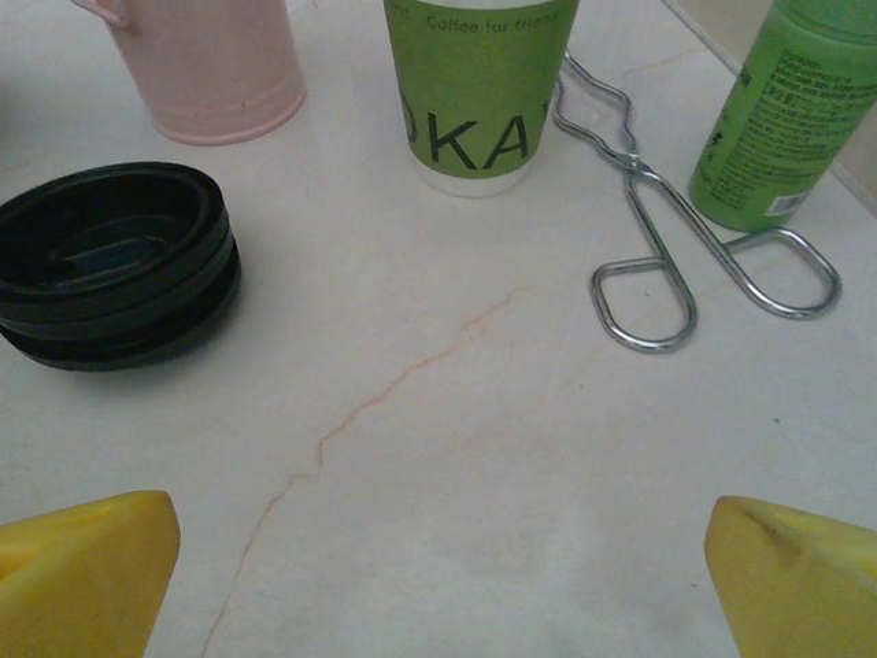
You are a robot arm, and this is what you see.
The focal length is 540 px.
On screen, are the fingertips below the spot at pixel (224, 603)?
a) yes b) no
b
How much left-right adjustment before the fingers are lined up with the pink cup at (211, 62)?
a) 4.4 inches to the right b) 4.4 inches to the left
b
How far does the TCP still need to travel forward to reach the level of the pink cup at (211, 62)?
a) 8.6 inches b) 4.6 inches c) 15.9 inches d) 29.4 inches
a
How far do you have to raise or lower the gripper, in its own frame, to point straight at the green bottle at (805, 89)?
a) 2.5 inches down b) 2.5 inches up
b
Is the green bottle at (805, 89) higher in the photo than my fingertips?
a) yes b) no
a
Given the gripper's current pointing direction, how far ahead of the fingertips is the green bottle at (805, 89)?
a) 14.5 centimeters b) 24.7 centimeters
a
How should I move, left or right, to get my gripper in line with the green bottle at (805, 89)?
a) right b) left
a
